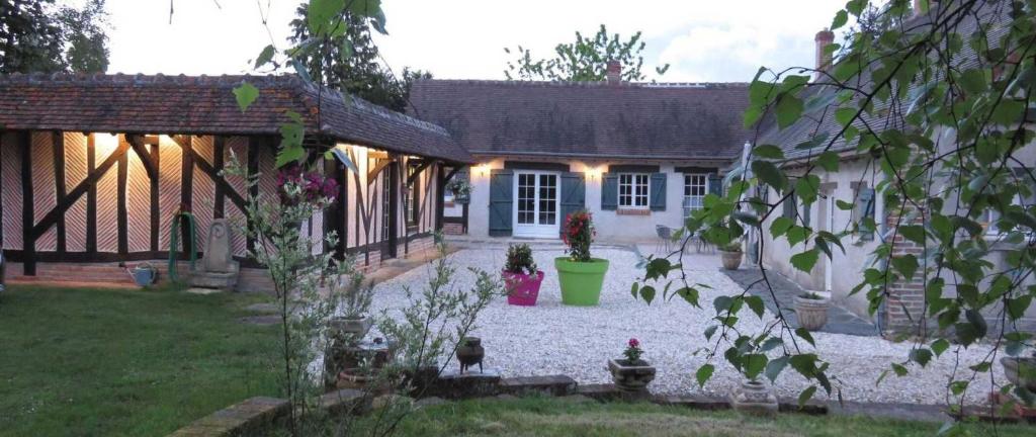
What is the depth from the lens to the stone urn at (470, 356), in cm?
505.9
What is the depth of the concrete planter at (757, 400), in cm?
491.8
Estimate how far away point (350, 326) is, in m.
4.859
